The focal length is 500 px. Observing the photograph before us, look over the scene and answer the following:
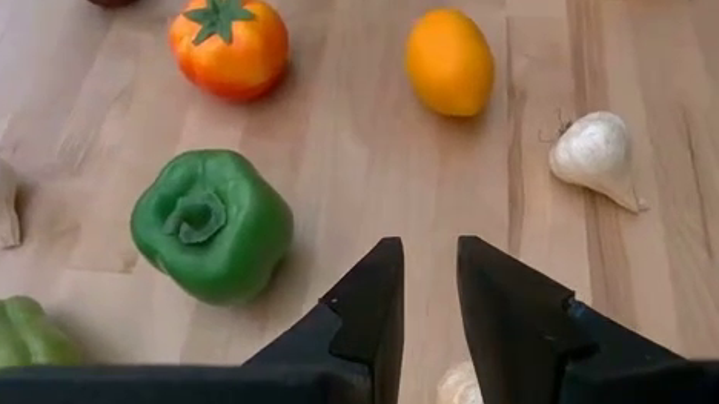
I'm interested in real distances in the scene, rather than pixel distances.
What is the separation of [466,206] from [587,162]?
7.7cm

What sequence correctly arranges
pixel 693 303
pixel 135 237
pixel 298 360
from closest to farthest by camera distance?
pixel 298 360
pixel 135 237
pixel 693 303

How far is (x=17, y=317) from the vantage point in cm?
27.8

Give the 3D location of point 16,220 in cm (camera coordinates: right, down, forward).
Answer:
(-22.9, 1.2, 34.0)

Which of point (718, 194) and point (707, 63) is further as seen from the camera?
point (707, 63)

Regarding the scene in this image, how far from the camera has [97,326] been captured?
1.019ft

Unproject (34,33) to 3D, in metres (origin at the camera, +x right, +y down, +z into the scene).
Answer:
(-0.278, -0.145, 0.427)

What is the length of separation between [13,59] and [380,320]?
0.471 metres

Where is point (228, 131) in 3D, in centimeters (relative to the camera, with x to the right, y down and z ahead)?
(-9.5, -5.1, 36.2)

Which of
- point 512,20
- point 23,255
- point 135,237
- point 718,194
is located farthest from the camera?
point 512,20

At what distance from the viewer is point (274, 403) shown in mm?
36

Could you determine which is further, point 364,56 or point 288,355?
point 364,56

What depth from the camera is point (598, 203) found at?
12.11 inches

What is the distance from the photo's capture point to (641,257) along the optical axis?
0.291 m

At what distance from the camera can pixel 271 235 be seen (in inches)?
10.32

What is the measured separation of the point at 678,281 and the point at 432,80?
0.620 ft

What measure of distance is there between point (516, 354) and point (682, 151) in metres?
0.316

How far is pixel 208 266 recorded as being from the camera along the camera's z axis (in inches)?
9.76

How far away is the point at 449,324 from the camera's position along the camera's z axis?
0.944ft

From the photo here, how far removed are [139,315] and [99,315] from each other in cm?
2.6

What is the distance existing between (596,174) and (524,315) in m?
0.248

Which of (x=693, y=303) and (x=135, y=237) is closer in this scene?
(x=135, y=237)

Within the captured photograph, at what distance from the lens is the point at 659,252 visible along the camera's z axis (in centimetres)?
29.1
